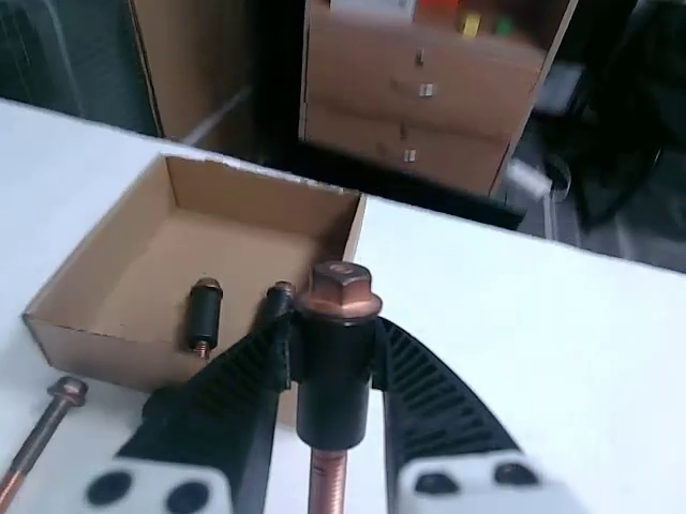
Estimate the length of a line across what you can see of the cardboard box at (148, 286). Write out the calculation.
True size ≈ 18.2 cm
Edges: (49, 360), (292, 181)
Size in pixels = √((292 - 49)² + (360 - 181)²) = 302 px
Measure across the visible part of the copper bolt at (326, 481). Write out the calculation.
True size ≈ 1.0 cm
Edges: (310, 481), (345, 483)
Size in pixels = √((345 - 310)² + (483 - 481)²) = 35 px
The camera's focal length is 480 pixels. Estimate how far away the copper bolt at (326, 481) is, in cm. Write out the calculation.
Depth = focal length × true size / size in pixels = 480 × 1.0 / 35 = 13.7 cm
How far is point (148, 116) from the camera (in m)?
1.126
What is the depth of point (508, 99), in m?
1.031
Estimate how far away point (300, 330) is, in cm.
12.4
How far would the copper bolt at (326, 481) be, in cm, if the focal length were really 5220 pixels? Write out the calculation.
Depth = focal length × true size / size in pixels = 5220 × 1.0 / 35 = 149.1 cm
